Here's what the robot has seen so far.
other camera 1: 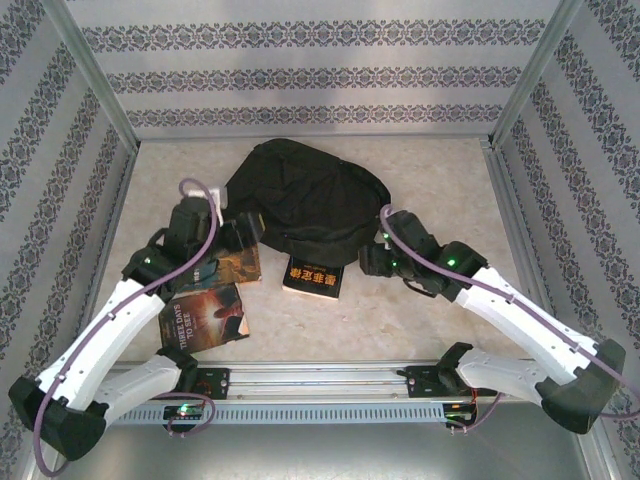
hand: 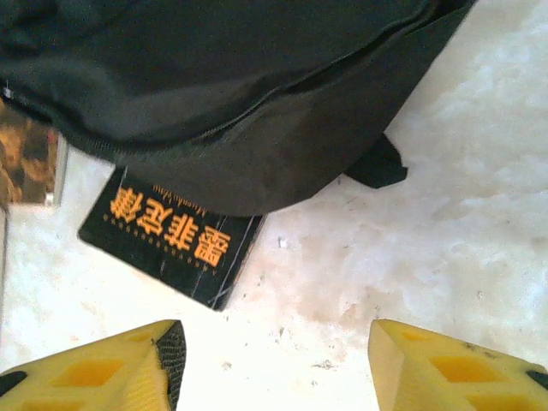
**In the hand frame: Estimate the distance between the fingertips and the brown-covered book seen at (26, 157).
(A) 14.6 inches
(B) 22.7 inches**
(A) 14.6 inches

